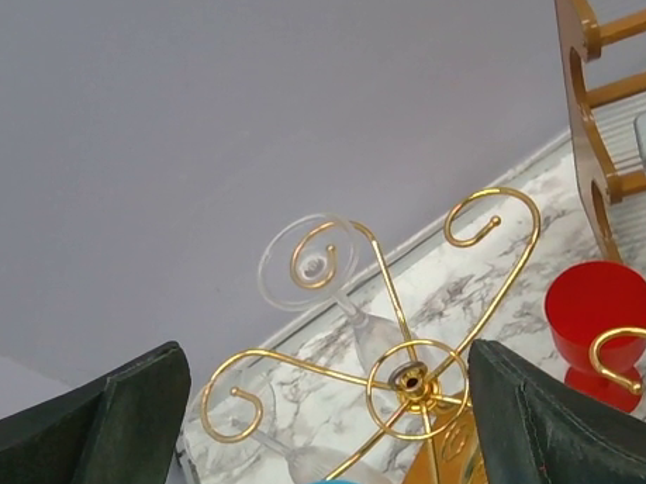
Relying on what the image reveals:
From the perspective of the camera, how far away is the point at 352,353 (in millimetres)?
703

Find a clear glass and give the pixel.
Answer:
[307,252]

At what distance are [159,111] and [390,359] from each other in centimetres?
35.2

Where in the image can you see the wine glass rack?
(414,383)

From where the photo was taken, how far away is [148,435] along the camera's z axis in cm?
11.9

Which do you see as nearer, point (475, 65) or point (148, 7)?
point (148, 7)

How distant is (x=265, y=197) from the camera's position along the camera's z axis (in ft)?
2.119

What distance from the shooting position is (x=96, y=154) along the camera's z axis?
536 millimetres

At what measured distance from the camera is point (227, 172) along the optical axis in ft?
1.989

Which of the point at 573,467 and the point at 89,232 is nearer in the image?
the point at 573,467

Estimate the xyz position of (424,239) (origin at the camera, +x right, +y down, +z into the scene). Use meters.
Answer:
(0.142, -0.002, 0.768)

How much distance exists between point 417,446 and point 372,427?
0.203ft

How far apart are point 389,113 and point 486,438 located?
1.818 feet

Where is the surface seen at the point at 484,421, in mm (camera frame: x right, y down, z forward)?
(40, 44, 131)

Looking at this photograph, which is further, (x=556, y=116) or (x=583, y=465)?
(x=556, y=116)

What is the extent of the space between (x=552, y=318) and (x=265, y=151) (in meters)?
0.343

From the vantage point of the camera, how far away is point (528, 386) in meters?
0.102

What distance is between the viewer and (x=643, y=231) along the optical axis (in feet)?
2.041

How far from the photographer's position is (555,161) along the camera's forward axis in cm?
74.7
